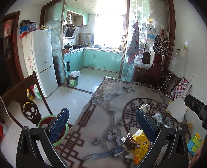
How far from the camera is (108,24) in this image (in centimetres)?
247.9

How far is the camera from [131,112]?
0.480m

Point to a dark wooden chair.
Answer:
(24, 102)

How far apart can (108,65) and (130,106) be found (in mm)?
2464

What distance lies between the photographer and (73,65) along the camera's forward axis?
239.7cm

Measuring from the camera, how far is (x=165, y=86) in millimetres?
863

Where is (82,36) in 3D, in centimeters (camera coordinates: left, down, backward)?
(87.8, -213.4, -296.9)

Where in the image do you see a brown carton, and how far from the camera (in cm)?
(129, 142), 26.6 cm

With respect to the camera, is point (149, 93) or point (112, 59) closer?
point (149, 93)

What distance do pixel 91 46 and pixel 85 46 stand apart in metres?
0.285

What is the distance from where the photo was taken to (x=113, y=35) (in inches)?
105.82

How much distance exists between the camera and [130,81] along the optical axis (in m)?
1.393

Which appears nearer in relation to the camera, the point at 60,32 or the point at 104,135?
the point at 104,135

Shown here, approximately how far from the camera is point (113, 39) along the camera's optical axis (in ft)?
9.013

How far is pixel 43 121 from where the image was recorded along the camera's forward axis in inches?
16.63

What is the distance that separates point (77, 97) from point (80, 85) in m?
0.477

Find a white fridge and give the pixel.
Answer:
(43, 61)

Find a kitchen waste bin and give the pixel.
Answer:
[74,80]

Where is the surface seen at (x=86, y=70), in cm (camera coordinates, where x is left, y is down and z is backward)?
(58.5, -56.3, -290.6)

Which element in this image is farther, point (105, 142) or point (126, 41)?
point (126, 41)

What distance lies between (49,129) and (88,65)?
3.124m

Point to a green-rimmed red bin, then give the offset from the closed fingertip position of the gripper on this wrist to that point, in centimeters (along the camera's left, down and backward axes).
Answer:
(43, 119), offset (43.4, 22.3, -29.7)
